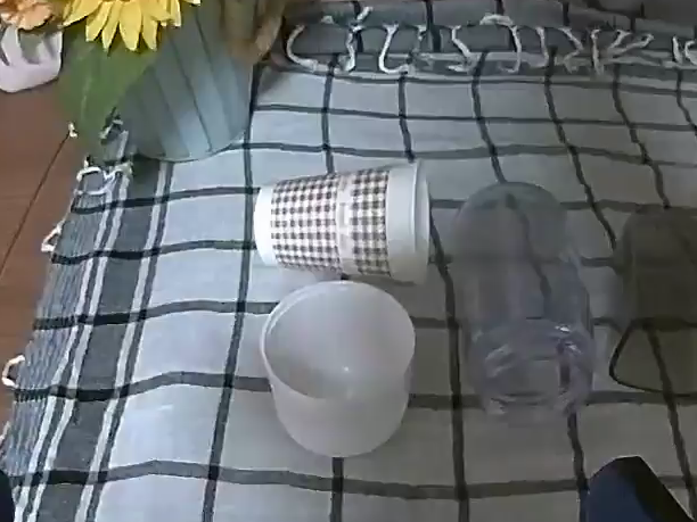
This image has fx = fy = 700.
i wonder if the white frosted cup at <336, 347> is wider than 1 inch
Yes.
At what distance from the camera does the white frosted cup at <336, 347> appear (inches)? A rough figure will do.
12 inches.
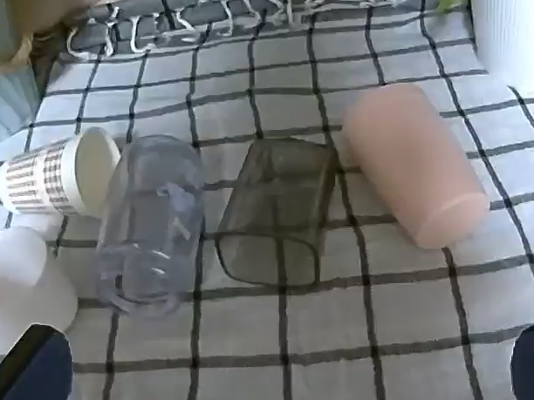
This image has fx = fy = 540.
i wonder if the pink cup is wider than 1 inch
Yes.
At what distance from the camera does the pink cup appear (inches)? A rough figure will do.
14 inches.
